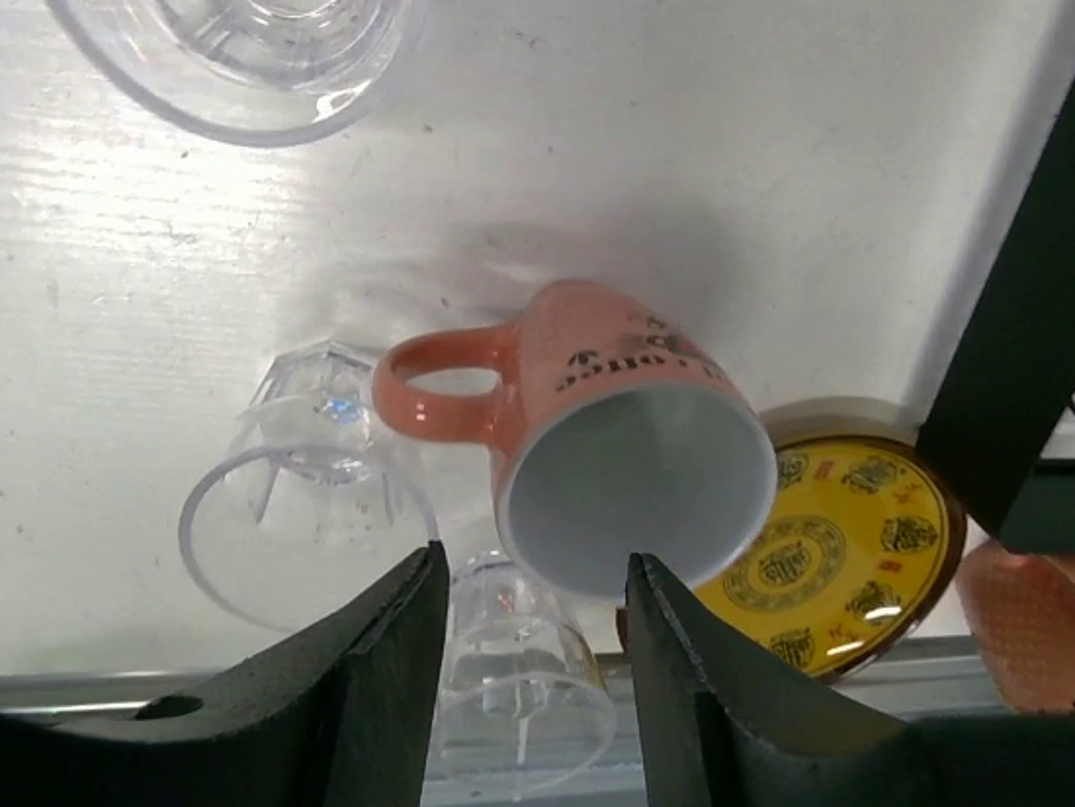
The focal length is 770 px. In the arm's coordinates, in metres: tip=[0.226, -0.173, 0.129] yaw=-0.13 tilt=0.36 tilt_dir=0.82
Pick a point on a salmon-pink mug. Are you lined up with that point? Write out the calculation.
Salmon-pink mug: at (628, 448)
Spot straight below the gripper: (511, 473)
Offset right in the picture ≈ 0.030 m
Offset up in the picture ≈ 0.000 m
Picture right, in the arm's axes = (cos(yaw), sin(yaw)) = (cos(-0.13), sin(-0.13)) = (0.992, -0.130)
Picture up, in the arm's axes = (-sin(yaw), cos(yaw)) = (0.130, 0.992)
Move = offset right × picture right + offset up × picture up = 0.030 × (0.992, -0.130) + 0.000 × (0.130, 0.992) = (0.030, -0.004) m
Target = tip + move = (0.226, -0.173) + (0.030, -0.004) = (0.256, -0.177) m
Distance to move = √(0.030² + (-0.004)²) = 0.030 m
Lined up (within 0.02 m)? 0.030 ≥ 0.02, so no
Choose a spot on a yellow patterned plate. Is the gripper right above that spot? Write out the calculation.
Yellow patterned plate: at (857, 548)
Spot straight below the gripper: (511, 473)
Offset right in the picture ≈ 0.160 m
Offset up in the picture ≈ -0.112 m
Picture right, in the arm's axes = (cos(yaw), sin(yaw)) = (cos(-0.13), sin(-0.13)) = (0.992, -0.130)
Picture up, in the arm's axes = (-sin(yaw), cos(yaw)) = (0.130, 0.992)
Move = offset right × picture right + offset up × picture up = 0.160 × (0.992, -0.130) + (-0.112) × (0.130, 0.992) = (0.144, -0.132) m
Target = tip + move = (0.226, -0.173) + (0.144, -0.132) = (0.370, -0.305) m
Distance to move = √(0.144² + (-0.132)²) = 0.195 m
Lined up (within 0.02 m)? 0.195 ≥ 0.02, so no
